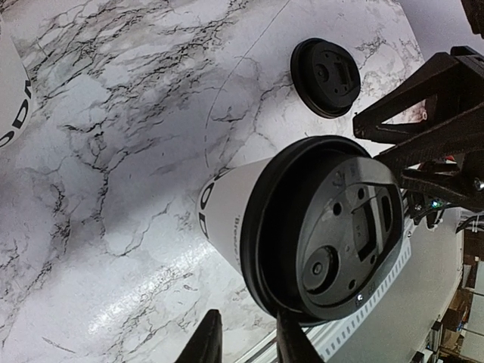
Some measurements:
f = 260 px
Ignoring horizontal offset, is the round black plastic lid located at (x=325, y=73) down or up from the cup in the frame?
up

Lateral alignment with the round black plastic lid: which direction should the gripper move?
right

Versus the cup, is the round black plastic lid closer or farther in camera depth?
farther

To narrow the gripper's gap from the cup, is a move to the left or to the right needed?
right

